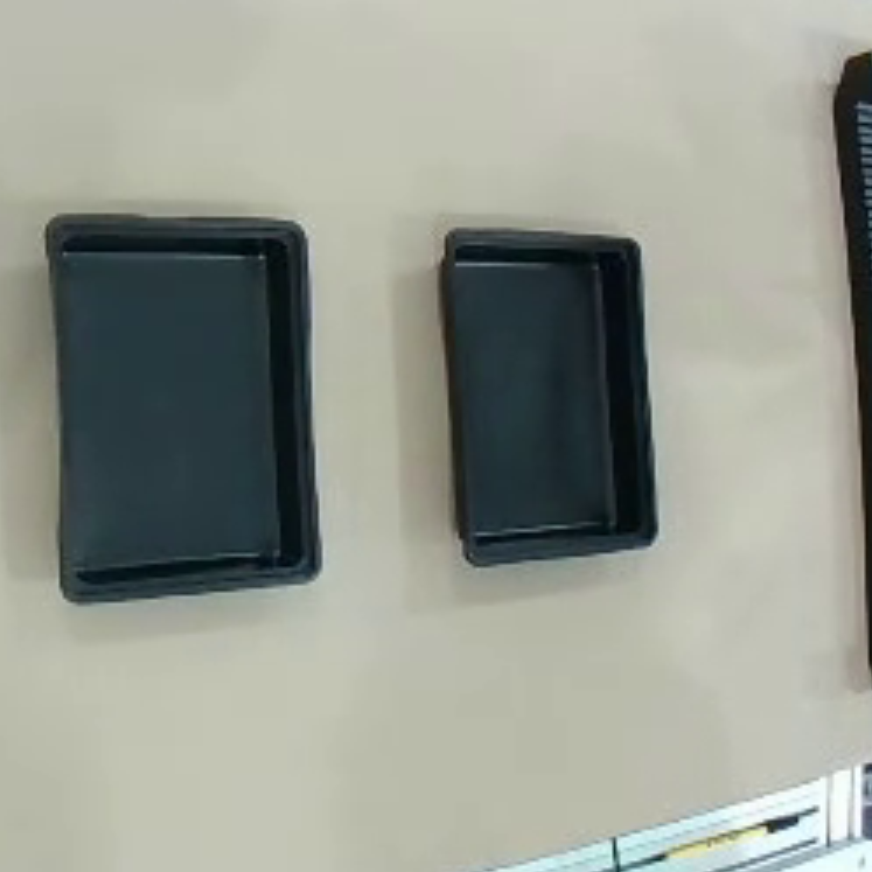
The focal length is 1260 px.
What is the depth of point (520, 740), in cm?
75.9
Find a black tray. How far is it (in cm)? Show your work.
Pixel: (183, 313)
Endpoints: (60, 410), (305, 401)
Apparent size = √((305 − 60)² + (410 − 401)²) = 245 px
True size ≈ 12.8 cm
Distance from the camera = focal length × true size ÷ apparent size = 1260 × 12.8 ÷ 245 = 65.8 cm
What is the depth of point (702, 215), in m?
0.792
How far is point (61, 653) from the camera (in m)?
0.637
